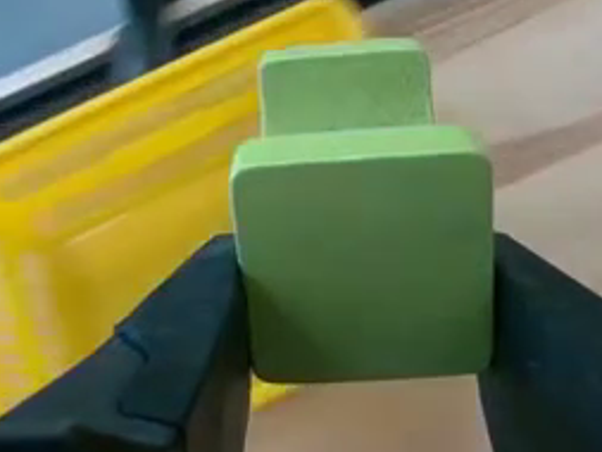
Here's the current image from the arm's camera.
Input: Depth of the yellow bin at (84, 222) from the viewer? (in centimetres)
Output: 29.2 cm
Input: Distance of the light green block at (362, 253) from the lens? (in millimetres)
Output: 91 mm
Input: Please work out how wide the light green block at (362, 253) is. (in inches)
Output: 1.2 in
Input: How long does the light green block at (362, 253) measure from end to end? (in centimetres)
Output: 4.5 cm
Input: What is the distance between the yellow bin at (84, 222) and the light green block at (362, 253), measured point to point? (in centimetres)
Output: 22.0 cm
